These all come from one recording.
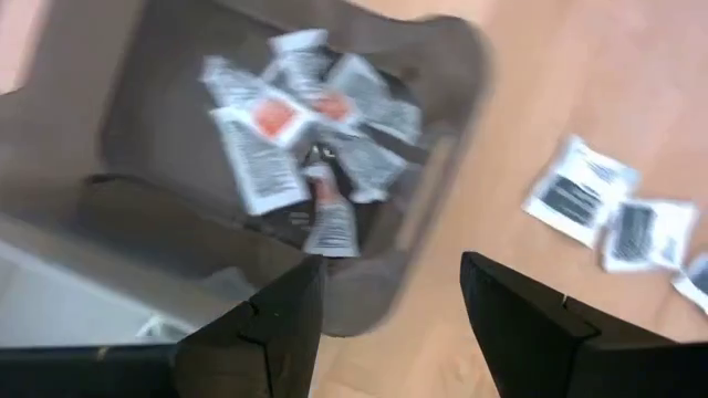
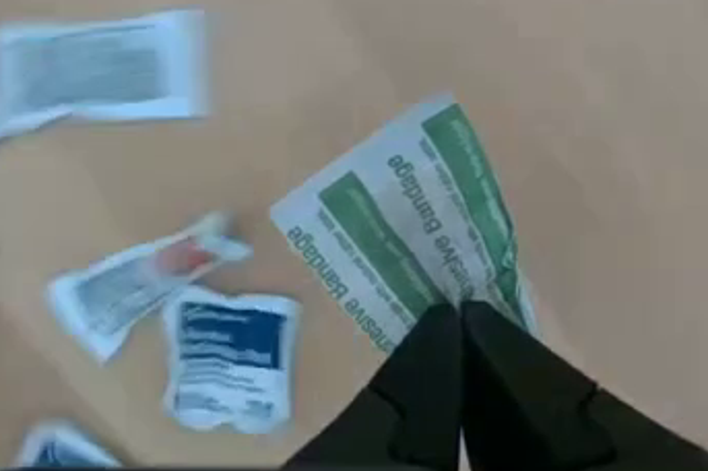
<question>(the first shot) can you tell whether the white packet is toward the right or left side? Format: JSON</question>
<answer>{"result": "right"}</answer>
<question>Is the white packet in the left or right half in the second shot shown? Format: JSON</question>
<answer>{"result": "left"}</answer>
